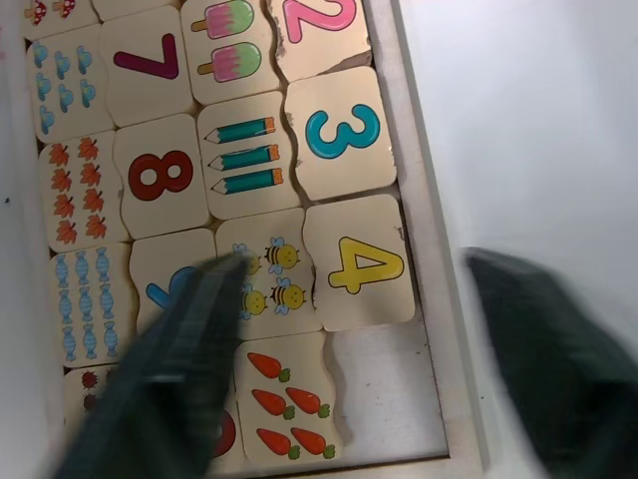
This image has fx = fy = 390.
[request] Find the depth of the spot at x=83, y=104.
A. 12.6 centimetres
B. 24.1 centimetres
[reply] A
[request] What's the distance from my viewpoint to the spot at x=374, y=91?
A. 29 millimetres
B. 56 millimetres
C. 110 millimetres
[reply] C
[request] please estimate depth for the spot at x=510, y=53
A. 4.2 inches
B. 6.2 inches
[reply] A
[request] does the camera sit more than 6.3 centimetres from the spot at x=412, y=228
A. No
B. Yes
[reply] B
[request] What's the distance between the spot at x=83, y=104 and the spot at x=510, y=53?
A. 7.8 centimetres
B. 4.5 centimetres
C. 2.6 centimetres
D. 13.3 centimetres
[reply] D
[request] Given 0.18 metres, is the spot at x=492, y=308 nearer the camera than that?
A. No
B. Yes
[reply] B
